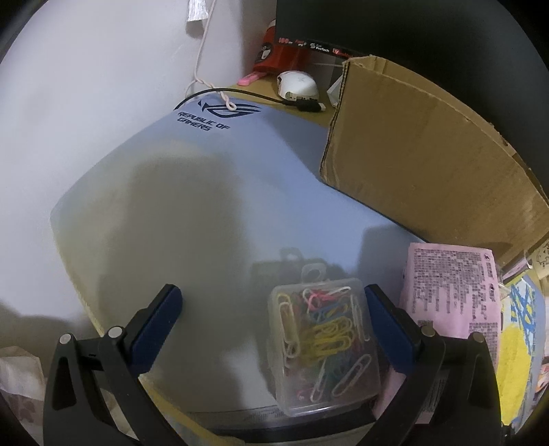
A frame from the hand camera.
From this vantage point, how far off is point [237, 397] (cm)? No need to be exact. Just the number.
8
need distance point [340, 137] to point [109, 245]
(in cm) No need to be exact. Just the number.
19
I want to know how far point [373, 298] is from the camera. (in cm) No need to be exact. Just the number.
9
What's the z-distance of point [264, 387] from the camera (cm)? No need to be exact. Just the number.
9
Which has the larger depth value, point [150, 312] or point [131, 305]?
point [131, 305]
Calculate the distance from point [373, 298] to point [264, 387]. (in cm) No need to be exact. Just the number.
7
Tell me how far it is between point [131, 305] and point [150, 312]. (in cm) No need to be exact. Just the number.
5
